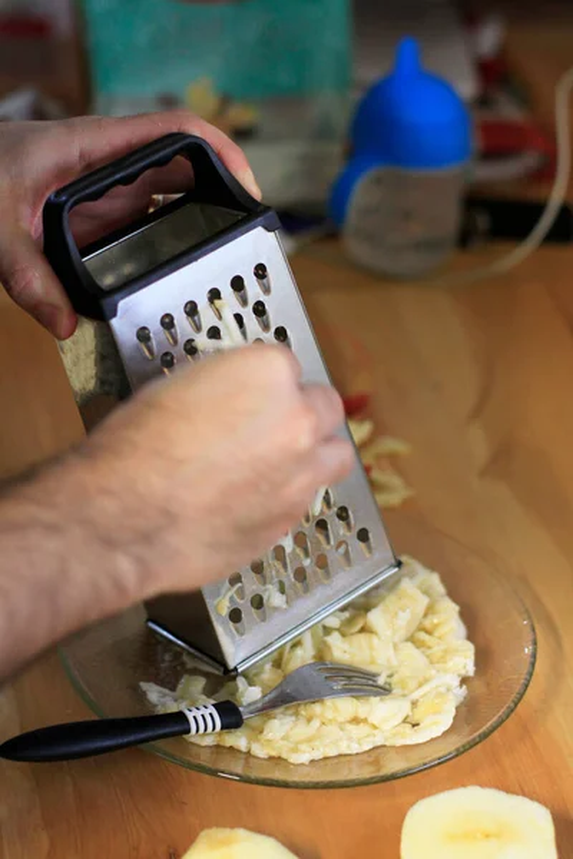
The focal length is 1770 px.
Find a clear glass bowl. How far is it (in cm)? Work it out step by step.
Location: (474, 719)
Edge pixels: (88, 702), (535, 650)
Size in pixels = √((535 − 88)² + (702 − 650)²) = 450 px
Actual size ≈ 20.2 cm
Distance = focal length × actual size ÷ size in pixels = 1770 × 20.2 ÷ 450 = 79.5 cm
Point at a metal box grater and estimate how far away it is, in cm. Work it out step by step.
Location: (191, 324)
Edge pixels: (131, 156), (298, 633)
Size in pixels = √((298 − 131)² + (633 − 156)²) = 505 px
Actual size ≈ 21.7 cm
Distance = focal length × actual size ÷ size in pixels = 1770 × 21.7 ÷ 505 = 76.1 cm
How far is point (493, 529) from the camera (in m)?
0.901
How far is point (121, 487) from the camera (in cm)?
65.4
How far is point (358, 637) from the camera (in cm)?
79.6
